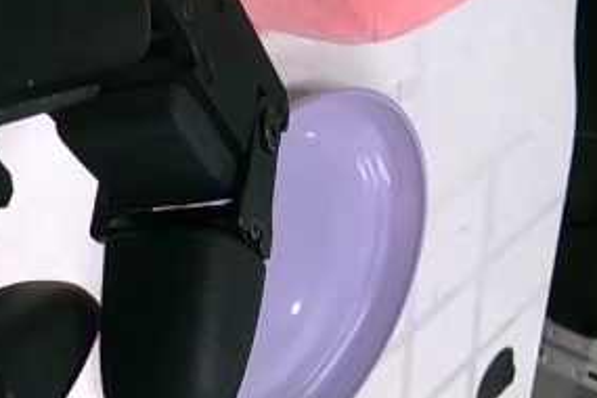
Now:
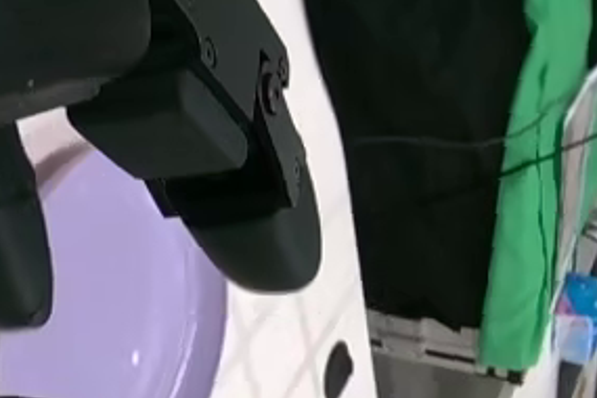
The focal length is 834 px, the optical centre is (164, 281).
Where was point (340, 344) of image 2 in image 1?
[507, 350]
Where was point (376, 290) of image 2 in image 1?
[557, 299]
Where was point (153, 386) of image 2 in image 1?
[310, 357]
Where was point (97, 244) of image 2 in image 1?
[294, 198]
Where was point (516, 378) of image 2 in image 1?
out of view
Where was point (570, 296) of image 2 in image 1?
out of view
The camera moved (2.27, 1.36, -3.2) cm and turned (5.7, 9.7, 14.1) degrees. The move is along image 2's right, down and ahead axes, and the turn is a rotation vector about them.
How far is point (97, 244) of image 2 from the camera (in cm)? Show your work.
In image 1: (294, 198)
Lens distortion: small
With the camera's turn undone = (294, 198) rotated by (-5.7, -9.7, -14.1) degrees = (139, 270)
Shift in x = 139 − 97 = 42 px
Pixels from centre = 139 − 164 = -25 px
Depth = (focal length × move right − pixels from centre × move ahead) ÷ shift = (834 × 2.27 − (-25) × (-3.2)) ÷ 42 = (1893.18 − 80) ÷ 42 = 1813.18 ÷ 42 = 43.2 cm
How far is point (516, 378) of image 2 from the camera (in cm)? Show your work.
In image 1: out of view, so can't triangulate
Estimated depth ≈ 113.6 cm
